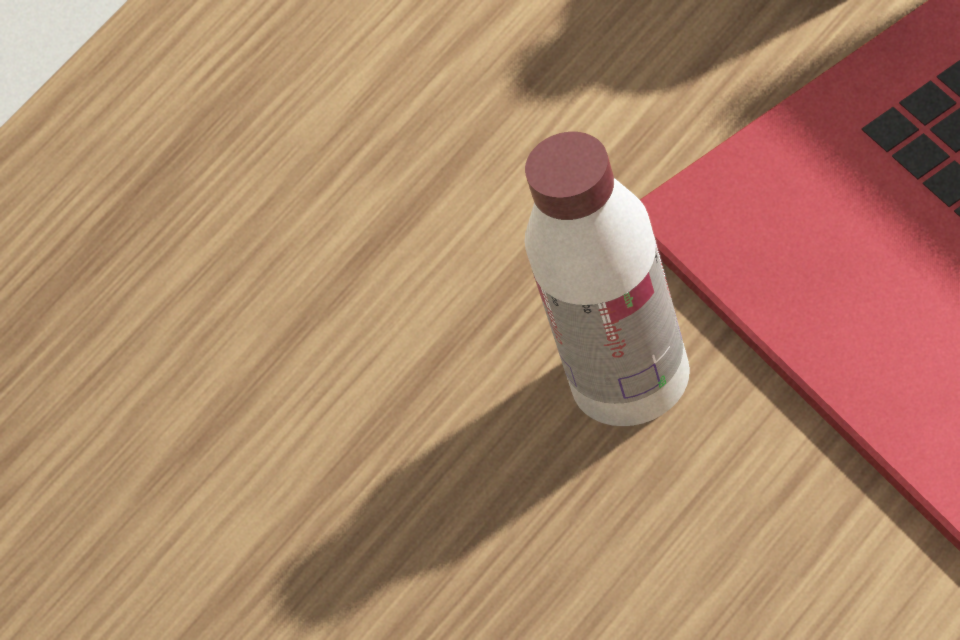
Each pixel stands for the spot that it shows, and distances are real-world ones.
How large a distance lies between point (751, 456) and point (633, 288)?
0.087 metres

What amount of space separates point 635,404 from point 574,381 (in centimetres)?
2.5

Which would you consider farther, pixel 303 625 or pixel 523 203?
pixel 523 203

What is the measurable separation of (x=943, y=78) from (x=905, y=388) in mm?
149

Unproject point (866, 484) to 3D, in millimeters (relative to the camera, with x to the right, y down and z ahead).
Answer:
(142, 61, 1286)

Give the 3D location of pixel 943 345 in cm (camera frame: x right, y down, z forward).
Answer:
(17.3, 1.0, 130.1)

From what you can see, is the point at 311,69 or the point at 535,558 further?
the point at 311,69

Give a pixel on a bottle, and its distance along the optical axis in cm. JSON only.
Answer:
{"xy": [602, 284], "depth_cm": 125.5}

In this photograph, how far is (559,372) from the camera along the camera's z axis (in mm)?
1346

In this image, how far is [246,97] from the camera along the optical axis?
146.7cm

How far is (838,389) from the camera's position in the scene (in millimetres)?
1299

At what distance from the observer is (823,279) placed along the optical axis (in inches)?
52.40

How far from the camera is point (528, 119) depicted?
142.6cm

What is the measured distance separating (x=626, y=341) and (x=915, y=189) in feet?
0.471

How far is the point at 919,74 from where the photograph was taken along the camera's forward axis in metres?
1.382

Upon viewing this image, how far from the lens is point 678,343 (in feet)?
4.306

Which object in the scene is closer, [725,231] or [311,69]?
[725,231]

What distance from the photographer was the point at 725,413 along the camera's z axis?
1318mm
